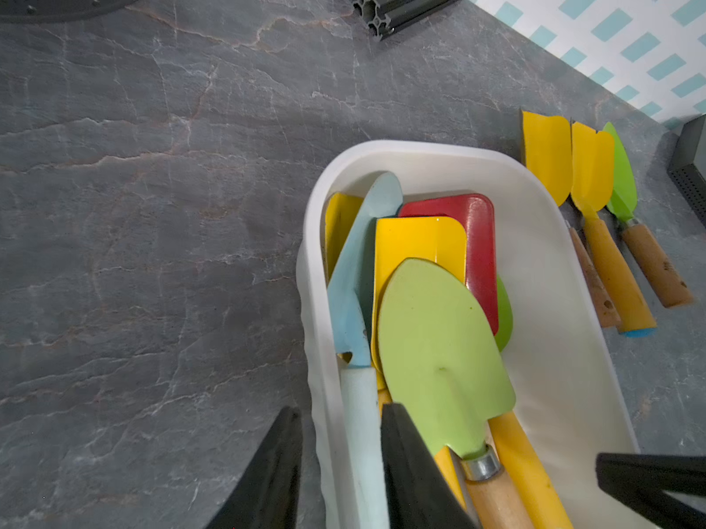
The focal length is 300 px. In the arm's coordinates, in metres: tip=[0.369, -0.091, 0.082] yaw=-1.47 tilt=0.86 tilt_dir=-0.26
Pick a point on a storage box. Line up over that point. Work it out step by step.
Storage box: at (570, 404)
Where the gripper would land: (319, 417)
Gap right in the picture ≈ 0.174 m
Gap up in the picture ≈ -0.008 m, after correcting for the viewing angle (in raw pixels, the point is above the landing spot)
Picture right, in the arm's axes = (cos(yaw), sin(yaw)) = (cos(-1.47), sin(-1.47)) = (0.101, -0.995)
Picture up, in the arm's axes = (-sin(yaw), cos(yaw)) = (0.995, 0.101)
Move = gap right × picture right + gap up × picture up = 0.174 × (0.101, -0.995) + (-0.008) × (0.995, 0.101) = (0.010, -0.174) m
Target = tip + move = (0.369, -0.091) + (0.010, -0.174) = (0.379, -0.265) m
Length of the move = √(0.010² + (-0.174)²) = 0.174 m
Lined up to begin with (within 0.02 m)? 0.174 ≥ 0.02, so no
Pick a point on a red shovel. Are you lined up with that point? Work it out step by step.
Red shovel: at (467, 208)
Where the gripper would land: (319, 417)
Gap right in the picture ≈ 0.102 m
Gap up in the picture ≈ 0.104 m
Picture right, in the arm's axes = (cos(yaw), sin(yaw)) = (cos(-1.47), sin(-1.47)) = (0.101, -0.995)
Picture up, in the arm's axes = (-sin(yaw), cos(yaw)) = (0.995, 0.101)
Move = gap right × picture right + gap up × picture up = 0.102 × (0.101, -0.995) + 0.104 × (0.995, 0.101) = (0.114, -0.091) m
Target = tip + move = (0.369, -0.091) + (0.114, -0.091) = (0.483, -0.182) m
Length of the move = √(0.114² + (-0.091)²) = 0.146 m
Lined up (within 0.02 m)? 0.146 ≥ 0.02, so no
